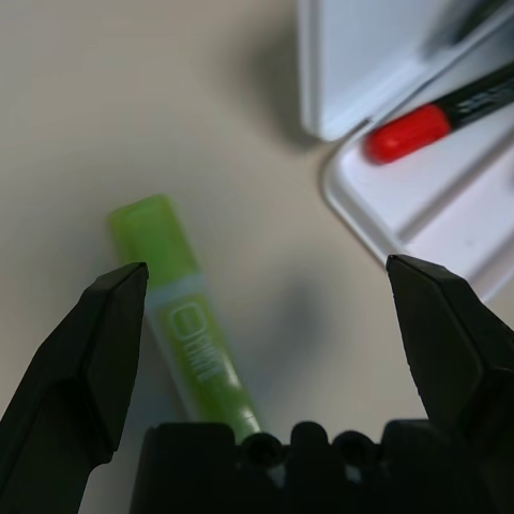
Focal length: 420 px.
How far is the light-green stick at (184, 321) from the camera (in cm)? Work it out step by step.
True size ≈ 2.3 cm
Edges: (155, 334), (212, 310)
Apparent size = √((212 − 155)² + (334 − 310)²) = 62 px
Distance = focal length × true size / apparent size = 420 × 2.3 / 62 = 15.6 cm
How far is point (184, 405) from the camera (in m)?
0.154
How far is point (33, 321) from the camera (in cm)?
15.2
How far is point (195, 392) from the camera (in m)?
0.152
